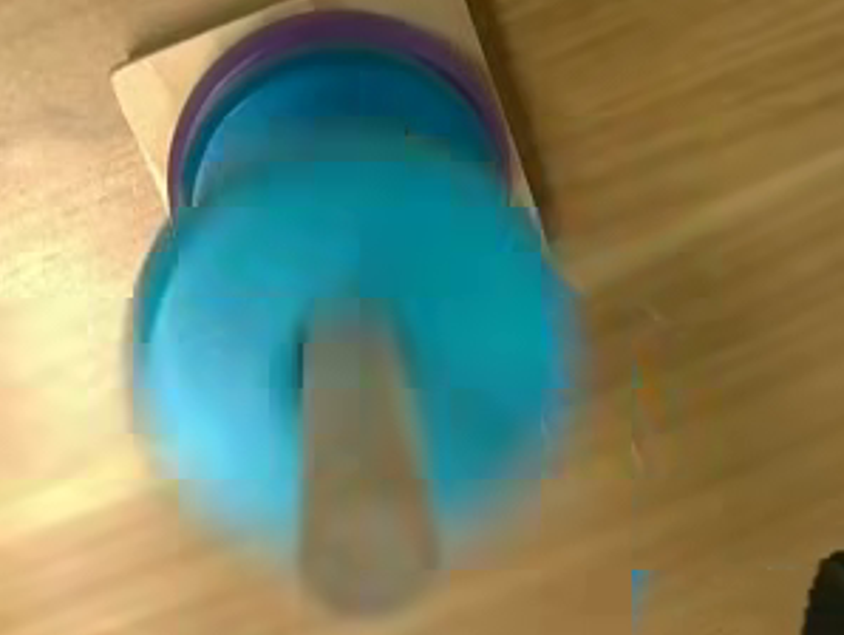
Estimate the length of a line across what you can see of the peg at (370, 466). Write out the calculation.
True span ≈ 1.3 cm
Edges: (301, 466), (417, 466)
Apparent span = 417 - 301 = 116 px
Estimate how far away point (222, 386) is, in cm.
15.4
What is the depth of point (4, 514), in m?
0.308
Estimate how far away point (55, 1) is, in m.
0.271
